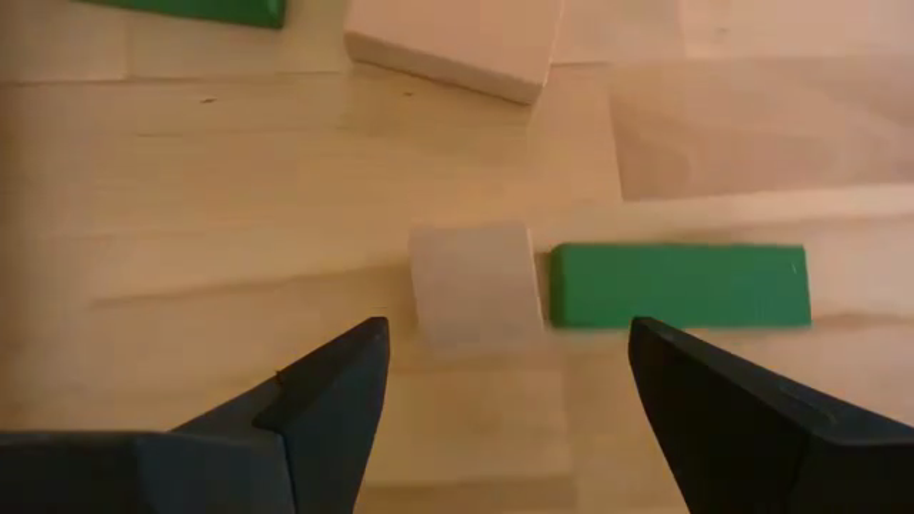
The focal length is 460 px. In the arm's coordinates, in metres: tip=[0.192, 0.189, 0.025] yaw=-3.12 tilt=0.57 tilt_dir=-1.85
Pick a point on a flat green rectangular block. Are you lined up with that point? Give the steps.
Flat green rectangular block: pixel (679, 286)
Going straight down, the gripper lands at: (480, 343)
Offset right in the picture: about 0.065 m
Offset up in the picture: about 0.018 m
Picture right, in the arm's axes = (cos(yaw), sin(yaw)) = (cos(-3.12), sin(-3.12)) = (-1.000, -0.022)
Picture up, in the arm's axes = (-sin(yaw), cos(yaw)) = (0.022, -1.000)
Move = offset right * picture right + offset up * picture up = 0.065 * (-1.000, -0.022) + 0.018 * (0.022, -1.000) = (-0.065, -0.019) m
Target = tip + move = (0.192, 0.189) + (-0.065, -0.019) = (0.127, 0.170) m
Distance to move = sqrt((-0.065)^2 + (-0.019)^2) = 0.068 m
Lined up (within 0.02 m)? 0.068 >= 0.02, so no
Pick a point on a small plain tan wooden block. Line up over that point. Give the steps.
Small plain tan wooden block: pixel (476, 283)
Going straight down, the gripper lands at: (480, 343)
Offset right in the picture: about -0.002 m
Offset up in the picture: about 0.017 m
Picture right, in the arm's axes = (cos(yaw), sin(yaw)) = (cos(-3.12), sin(-3.12)) = (-1.000, -0.022)
Picture up, in the arm's axes = (-sin(yaw), cos(yaw)) = (0.022, -1.000)
Move = offset right * picture right + offset up * picture up = -0.002 * (-1.000, -0.022) + 0.017 * (0.022, -1.000) = (0.002, -0.017) m
Target = tip + move = (0.192, 0.189) + (0.002, -0.017) = (0.194, 0.172) m
Distance to move = sqrt(0.002^2 + (-0.017)^2) = 0.017 m
Lined up to begin with (within 0.02 m)? 0.017 < 0.02, so yes
